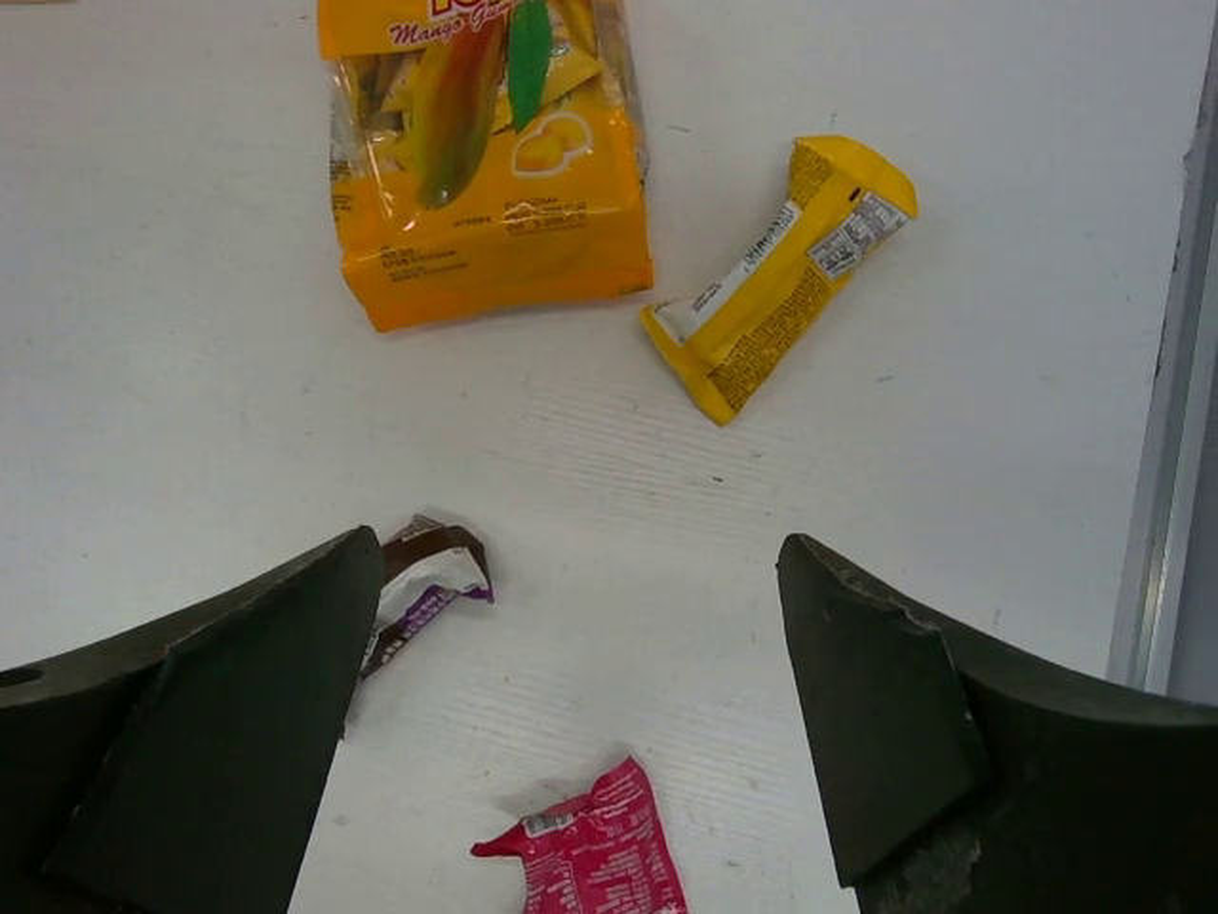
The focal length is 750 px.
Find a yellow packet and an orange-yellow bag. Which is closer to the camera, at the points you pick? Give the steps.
Yellow packet: at (726, 337), depth ~ 33.5 cm
Orange-yellow bag: at (488, 153), depth ~ 30.4 cm
Comparison: 30.4 < 33.5
Answer: orange-yellow bag
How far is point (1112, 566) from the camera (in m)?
0.340
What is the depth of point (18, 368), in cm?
36.6
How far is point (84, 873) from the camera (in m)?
0.069
